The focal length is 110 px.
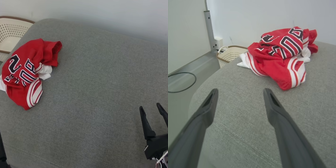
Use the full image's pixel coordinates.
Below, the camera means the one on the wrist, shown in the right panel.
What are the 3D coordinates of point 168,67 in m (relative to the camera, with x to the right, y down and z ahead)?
(-0.502, -0.098, 0.617)

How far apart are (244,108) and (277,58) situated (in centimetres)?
12.7

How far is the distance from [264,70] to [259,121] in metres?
0.103

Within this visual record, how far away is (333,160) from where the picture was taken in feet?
0.488

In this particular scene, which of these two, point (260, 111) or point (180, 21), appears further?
point (180, 21)

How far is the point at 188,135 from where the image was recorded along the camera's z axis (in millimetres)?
58

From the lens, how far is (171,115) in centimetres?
49.6

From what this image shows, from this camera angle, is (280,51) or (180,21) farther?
(180,21)

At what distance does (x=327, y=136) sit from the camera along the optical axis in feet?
0.553

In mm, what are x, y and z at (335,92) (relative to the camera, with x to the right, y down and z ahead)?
(157, 15, 223)

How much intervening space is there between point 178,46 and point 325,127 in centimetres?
78.5

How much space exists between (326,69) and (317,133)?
0.532 feet

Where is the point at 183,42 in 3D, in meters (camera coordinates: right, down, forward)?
(-0.430, -0.261, 0.659)

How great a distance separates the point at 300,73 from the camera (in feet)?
0.750

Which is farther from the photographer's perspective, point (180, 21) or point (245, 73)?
point (180, 21)

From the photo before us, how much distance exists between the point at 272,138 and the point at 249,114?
5.3 cm

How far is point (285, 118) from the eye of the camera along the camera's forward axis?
7.3 centimetres

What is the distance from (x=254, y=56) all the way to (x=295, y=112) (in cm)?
15.3

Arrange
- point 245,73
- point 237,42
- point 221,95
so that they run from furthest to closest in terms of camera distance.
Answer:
1. point 237,42
2. point 245,73
3. point 221,95

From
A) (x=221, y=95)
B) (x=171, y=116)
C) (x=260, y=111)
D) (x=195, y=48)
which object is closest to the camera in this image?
(x=260, y=111)

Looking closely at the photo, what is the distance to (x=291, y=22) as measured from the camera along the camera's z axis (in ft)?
2.066

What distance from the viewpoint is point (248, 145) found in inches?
6.67

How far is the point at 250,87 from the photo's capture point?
23.9 centimetres
